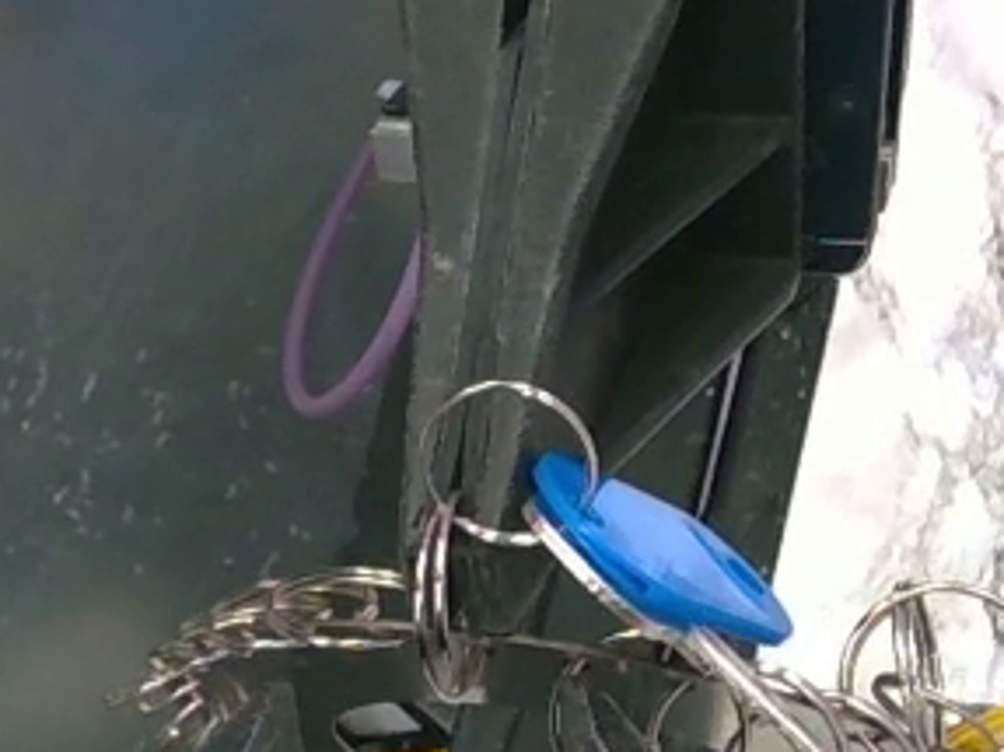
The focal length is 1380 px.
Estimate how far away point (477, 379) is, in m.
0.148
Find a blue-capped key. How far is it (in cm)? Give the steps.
Location: (659, 557)
Endpoints: (541, 454), (759, 646)
Apparent span = √((759 - 541)² + (646 - 454)²) = 290 px
Physical span ≈ 3.2 cm
Depth = focal length · physical span / apparent span = 1380 · 3.2 / 290 = 15.2 cm
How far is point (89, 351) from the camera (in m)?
0.575
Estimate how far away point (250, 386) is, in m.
0.538
